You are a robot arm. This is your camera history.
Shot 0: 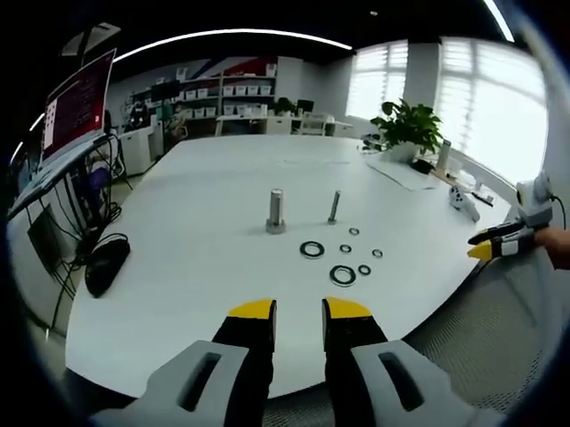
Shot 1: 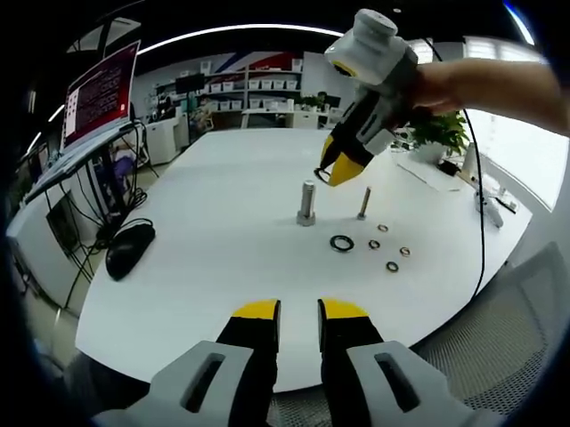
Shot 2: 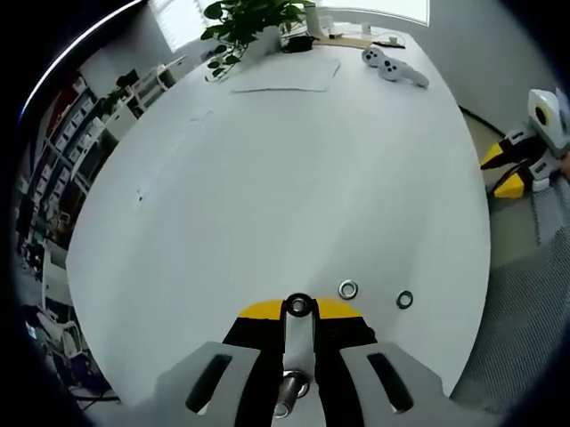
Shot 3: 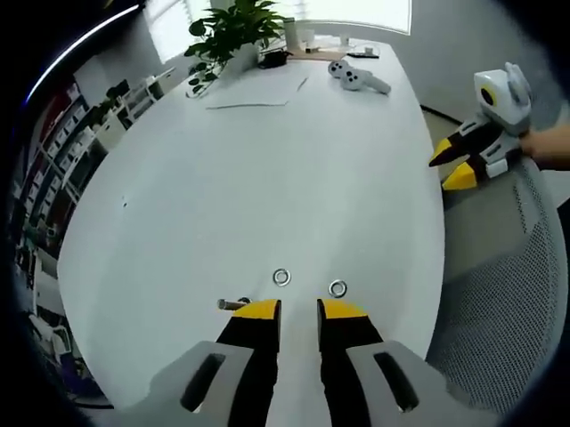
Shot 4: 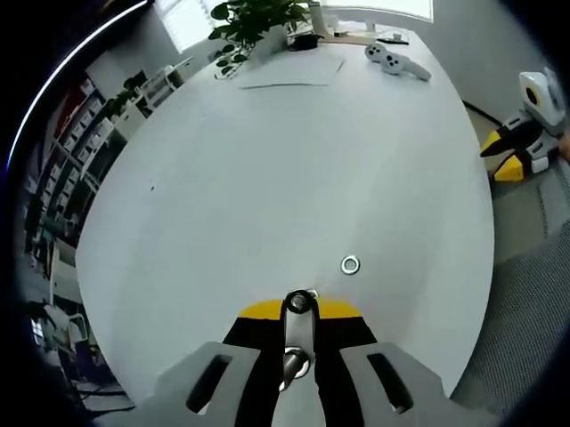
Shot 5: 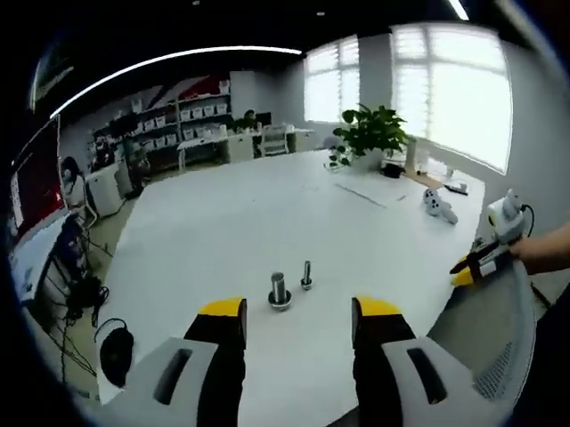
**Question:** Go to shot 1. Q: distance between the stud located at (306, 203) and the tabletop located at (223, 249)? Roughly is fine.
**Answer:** approximately 0.14 m

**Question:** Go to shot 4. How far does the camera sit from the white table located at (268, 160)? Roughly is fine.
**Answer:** approximately 0.26 m

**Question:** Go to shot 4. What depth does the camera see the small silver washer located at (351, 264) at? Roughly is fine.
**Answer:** approximately 0.18 m

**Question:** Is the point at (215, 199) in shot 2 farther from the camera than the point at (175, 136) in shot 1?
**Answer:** no

